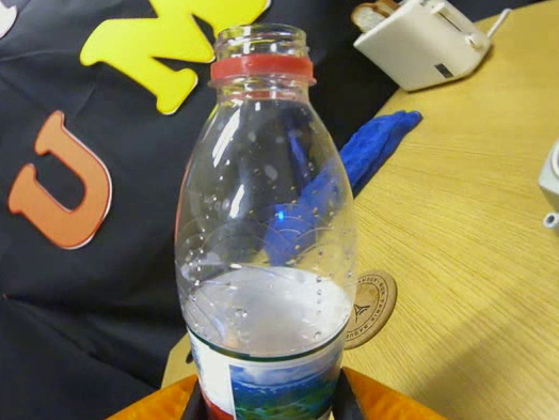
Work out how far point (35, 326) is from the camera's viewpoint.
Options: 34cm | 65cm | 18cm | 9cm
65cm

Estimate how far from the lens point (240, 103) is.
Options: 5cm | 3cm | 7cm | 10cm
10cm

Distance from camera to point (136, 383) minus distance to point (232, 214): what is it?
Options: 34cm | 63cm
63cm

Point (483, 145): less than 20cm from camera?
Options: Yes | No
No

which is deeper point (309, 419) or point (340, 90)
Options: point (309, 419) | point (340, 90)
point (340, 90)

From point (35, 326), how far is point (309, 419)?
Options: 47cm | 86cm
86cm

